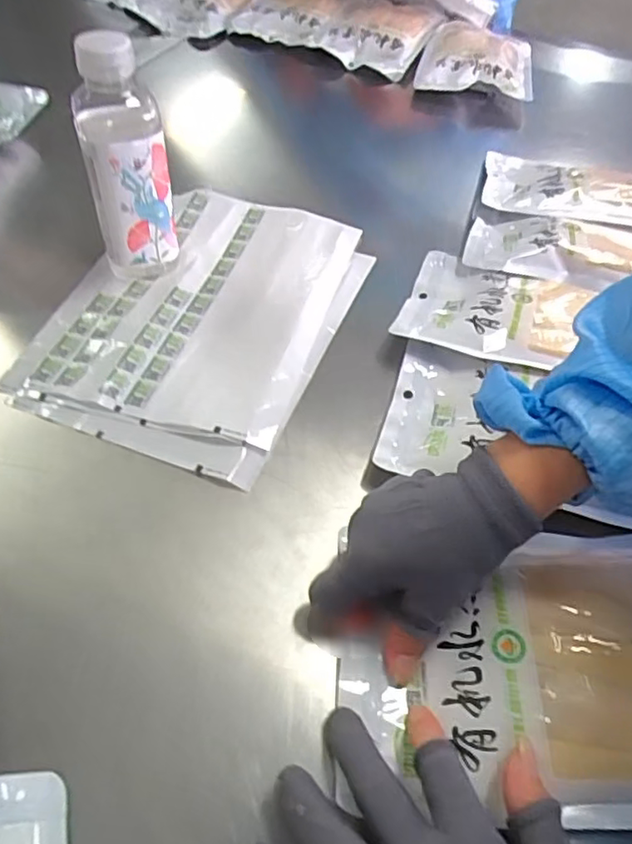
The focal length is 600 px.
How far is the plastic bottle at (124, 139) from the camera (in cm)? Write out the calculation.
Endpoints: (94, 30), (156, 275)
Actual size ≈ 20.2 cm
Apparent size = √((156 - 94)² + (275 - 30)²) = 253 px
Distance from the camera = focal length × actual size / apparent size = 600 × 20.2 / 253 = 47.9 cm
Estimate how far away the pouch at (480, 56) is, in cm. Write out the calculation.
Endpoints: (420, 57), (532, 68)
Actual size ≈ 16.5 cm
Apparent size = √((532 - 420)² + (68 - 57)²) = 113 px
Distance from the camera = focal length × actual size / apparent size = 600 × 16.5 / 113 = 87.6 cm
